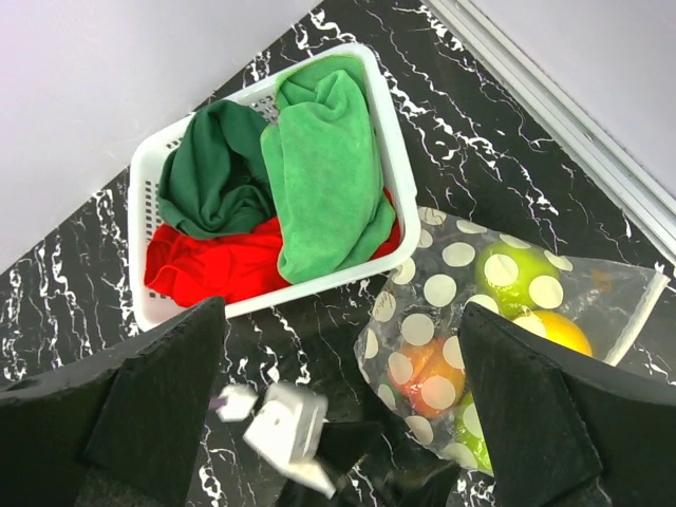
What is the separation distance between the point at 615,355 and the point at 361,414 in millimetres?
258

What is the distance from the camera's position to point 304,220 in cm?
41.9

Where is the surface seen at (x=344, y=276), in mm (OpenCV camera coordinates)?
(2, 17, 391)

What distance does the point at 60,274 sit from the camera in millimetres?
710

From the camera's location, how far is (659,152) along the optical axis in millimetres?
391

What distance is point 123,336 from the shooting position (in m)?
0.622

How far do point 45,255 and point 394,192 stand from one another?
2.198 ft

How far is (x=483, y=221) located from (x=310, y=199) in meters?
0.195

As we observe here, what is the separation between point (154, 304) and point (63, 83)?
344mm

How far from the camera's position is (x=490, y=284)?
36.8 centimetres

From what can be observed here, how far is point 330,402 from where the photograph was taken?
479 mm

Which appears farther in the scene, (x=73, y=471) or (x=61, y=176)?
(x=61, y=176)

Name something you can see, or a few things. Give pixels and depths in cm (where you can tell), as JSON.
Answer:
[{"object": "green apple", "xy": [514, 275], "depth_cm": 36.4}, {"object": "yellow fruit", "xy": [557, 333]}]

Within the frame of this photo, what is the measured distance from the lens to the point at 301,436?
272 mm

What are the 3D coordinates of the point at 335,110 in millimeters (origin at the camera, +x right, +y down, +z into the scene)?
(-7, -161, 449)

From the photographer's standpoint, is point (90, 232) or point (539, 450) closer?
point (539, 450)

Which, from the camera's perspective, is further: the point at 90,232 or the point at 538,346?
the point at 90,232

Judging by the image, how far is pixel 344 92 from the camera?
1.490 feet
